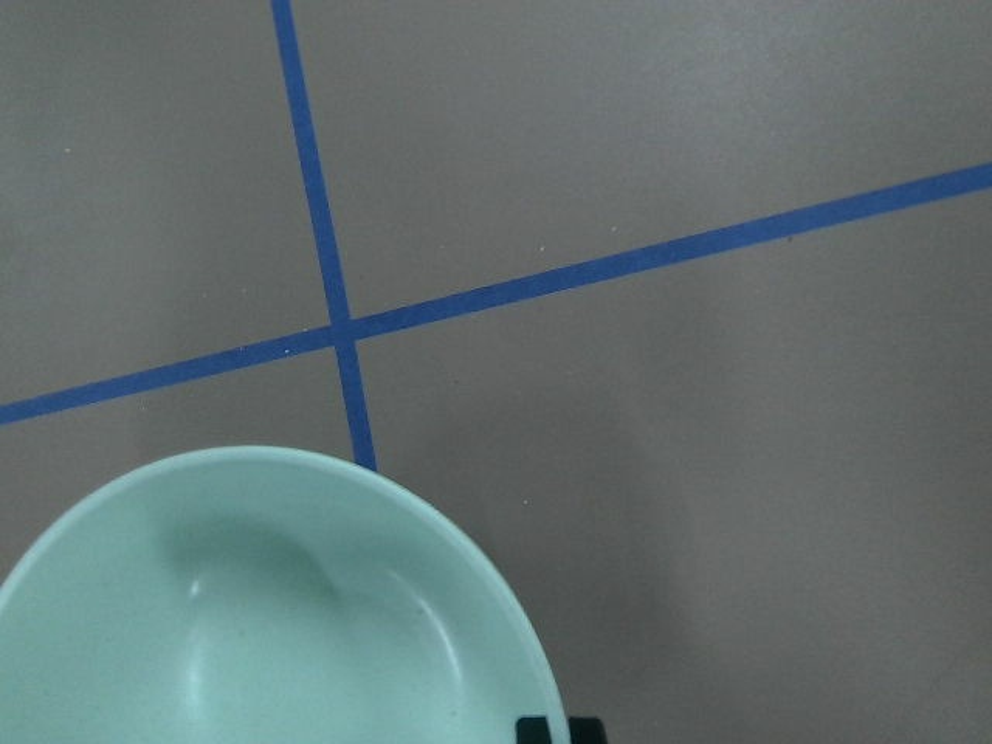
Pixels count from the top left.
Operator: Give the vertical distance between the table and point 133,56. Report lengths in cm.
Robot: 0.0cm
